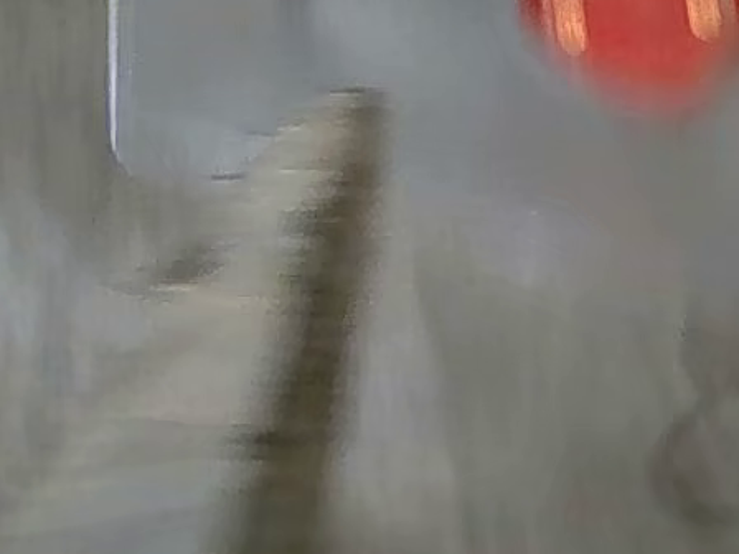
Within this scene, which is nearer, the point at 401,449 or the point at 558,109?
the point at 558,109

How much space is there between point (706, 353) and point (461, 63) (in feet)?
0.409

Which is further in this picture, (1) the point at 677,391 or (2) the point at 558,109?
(1) the point at 677,391

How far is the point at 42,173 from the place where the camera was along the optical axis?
38.5cm

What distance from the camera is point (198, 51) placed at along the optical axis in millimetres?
339

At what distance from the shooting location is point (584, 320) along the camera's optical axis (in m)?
0.346

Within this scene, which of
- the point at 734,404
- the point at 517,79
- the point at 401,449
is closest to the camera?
the point at 517,79

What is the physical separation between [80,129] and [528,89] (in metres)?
0.152

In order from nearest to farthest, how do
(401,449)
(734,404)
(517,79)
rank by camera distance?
1. (517,79)
2. (734,404)
3. (401,449)

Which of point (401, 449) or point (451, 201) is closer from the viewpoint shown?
point (451, 201)

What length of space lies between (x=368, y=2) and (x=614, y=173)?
8.9cm

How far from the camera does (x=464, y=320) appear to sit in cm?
36.2

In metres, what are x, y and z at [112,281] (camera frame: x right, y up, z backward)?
(-0.088, -0.001, -0.401)

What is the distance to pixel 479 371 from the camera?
37.2 cm

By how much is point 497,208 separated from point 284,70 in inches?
3.08

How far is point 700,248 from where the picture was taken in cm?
31.8

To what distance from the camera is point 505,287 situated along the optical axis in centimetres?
35.0

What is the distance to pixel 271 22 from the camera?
32.6cm

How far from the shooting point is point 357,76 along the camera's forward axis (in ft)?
1.070

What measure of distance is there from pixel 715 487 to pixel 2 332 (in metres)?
0.270

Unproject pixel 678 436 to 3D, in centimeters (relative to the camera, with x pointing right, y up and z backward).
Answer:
(10.7, -5.6, -35.9)

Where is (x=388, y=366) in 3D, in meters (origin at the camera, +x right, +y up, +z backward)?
(0.008, -0.031, -0.382)

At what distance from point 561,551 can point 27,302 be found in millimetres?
219
